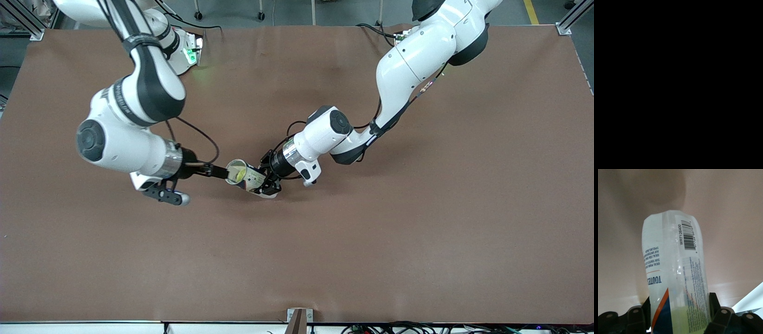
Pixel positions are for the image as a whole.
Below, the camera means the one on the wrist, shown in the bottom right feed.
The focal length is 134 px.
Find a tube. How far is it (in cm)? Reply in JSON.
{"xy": [673, 268], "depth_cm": 11.3}
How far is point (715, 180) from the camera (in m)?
0.19
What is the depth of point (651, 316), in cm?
11.4
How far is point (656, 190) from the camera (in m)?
0.18
